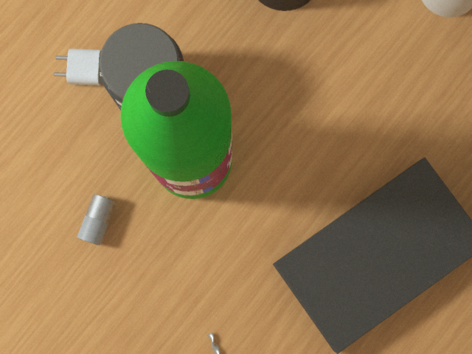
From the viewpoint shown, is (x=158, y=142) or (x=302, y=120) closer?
(x=158, y=142)

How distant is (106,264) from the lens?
31.74 inches

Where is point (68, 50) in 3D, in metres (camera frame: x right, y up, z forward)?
(-0.183, 0.138, 0.815)

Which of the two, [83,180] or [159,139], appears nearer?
[159,139]

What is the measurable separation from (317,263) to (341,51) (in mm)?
242

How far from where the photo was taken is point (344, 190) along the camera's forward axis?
81.7 cm

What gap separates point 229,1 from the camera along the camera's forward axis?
2.771 feet

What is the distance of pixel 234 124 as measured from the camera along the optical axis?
2.711 feet

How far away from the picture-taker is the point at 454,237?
777 millimetres

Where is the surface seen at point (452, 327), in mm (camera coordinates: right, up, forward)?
(232, -162, 798)

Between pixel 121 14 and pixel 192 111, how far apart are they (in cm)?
34.5

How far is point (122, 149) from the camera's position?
82.2 cm

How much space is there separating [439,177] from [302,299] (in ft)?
0.635

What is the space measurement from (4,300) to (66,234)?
97 mm

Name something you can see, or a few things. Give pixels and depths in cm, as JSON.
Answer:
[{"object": "bottle", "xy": [180, 127], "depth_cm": 54.4}, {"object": "battery", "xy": [96, 219], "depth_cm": 78.7}]

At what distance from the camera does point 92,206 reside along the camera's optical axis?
2.591ft

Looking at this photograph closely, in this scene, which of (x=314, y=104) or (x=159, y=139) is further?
(x=314, y=104)

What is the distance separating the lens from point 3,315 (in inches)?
31.45
